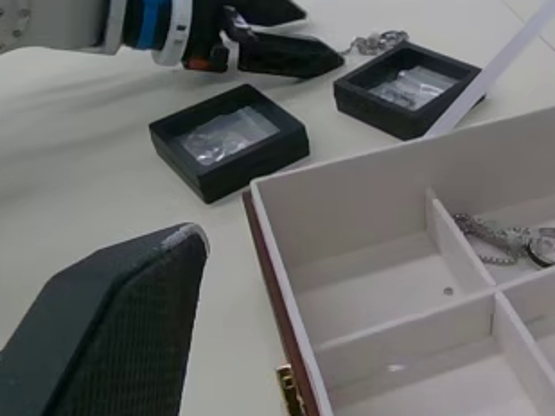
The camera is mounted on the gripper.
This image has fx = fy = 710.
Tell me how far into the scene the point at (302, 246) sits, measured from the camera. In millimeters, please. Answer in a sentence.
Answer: The z-distance from the camera to the point at (302, 246) is 321 mm.
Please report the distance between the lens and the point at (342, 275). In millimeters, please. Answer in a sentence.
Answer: The range from the camera to the point at (342, 275) is 321 mm.
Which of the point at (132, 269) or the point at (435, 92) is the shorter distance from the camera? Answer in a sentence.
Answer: Looking at the point at (132, 269) and the point at (435, 92), the camera sits closer to the point at (132, 269).
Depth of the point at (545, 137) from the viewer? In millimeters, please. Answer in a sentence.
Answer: Looking through the camera, the point at (545, 137) is about 314 mm away.
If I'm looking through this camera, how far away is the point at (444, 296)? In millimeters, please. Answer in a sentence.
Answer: The point at (444, 296) has a depth from the camera of 300 mm.
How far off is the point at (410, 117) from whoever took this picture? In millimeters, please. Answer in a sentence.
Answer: The point at (410, 117) appears at a camera distance of 392 mm.
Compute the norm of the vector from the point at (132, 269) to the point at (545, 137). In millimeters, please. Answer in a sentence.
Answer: As the crow flies, the point at (132, 269) to the point at (545, 137) is 276 mm.
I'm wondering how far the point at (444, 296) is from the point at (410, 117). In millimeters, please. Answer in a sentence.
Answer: The 3D distance between the point at (410, 117) and the point at (444, 296) comes to 129 mm.
